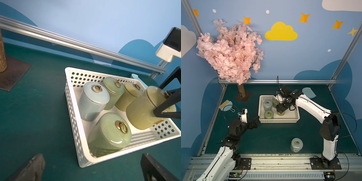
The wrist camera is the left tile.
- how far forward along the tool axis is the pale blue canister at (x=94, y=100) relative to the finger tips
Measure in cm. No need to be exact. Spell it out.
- Sixteen centimetres.
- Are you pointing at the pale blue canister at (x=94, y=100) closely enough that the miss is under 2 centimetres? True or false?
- False.
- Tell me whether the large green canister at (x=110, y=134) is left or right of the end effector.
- Right.
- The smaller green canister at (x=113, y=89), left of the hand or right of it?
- Right.
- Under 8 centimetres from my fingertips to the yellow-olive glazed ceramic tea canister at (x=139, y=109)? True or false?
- False.
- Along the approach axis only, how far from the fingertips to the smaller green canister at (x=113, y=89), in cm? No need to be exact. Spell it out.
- Twenty-two centimetres.
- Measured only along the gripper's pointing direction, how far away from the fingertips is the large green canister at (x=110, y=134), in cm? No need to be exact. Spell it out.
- Eight centimetres.
